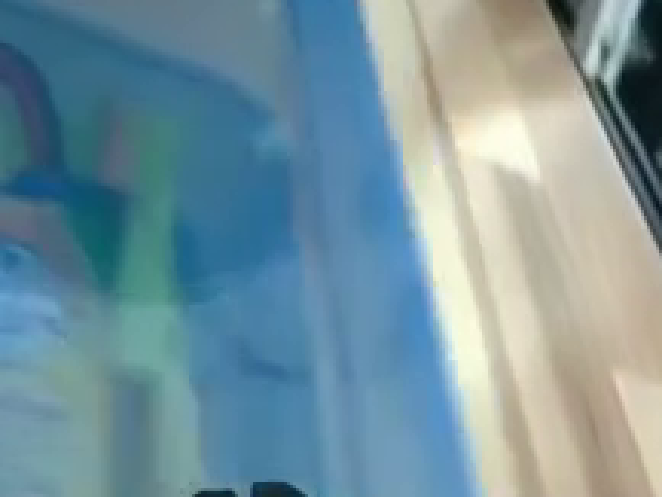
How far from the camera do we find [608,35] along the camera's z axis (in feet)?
1.836

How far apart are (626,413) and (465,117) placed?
0.501 feet

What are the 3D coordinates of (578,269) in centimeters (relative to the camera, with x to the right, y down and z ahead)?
(9.0, 0.9, 39.4)

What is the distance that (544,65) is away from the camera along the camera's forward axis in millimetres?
529

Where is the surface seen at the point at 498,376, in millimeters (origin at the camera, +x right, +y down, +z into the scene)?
(50, 40, 317)

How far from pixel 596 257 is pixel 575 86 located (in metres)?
0.146

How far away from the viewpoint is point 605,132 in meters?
0.507

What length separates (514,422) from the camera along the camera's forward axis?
30.4 cm

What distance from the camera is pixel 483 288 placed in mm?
351

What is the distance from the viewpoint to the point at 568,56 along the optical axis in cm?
55.7

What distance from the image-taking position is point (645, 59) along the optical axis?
26.33 inches

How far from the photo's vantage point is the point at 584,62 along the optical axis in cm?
55.1

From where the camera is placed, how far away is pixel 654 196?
479mm

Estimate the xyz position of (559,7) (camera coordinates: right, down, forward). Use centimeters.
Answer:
(12.4, -13.4, 60.8)
